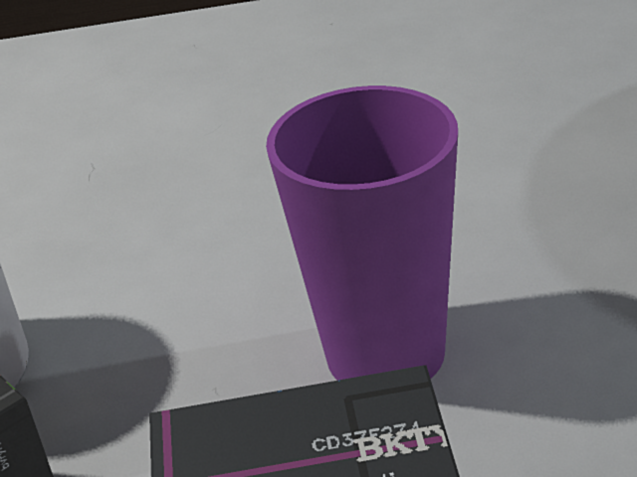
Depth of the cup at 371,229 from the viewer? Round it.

Approx. 42 cm

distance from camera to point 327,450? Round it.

Approx. 28 cm

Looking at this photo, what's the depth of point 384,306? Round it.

Approx. 45 cm

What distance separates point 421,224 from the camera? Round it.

Approx. 43 cm

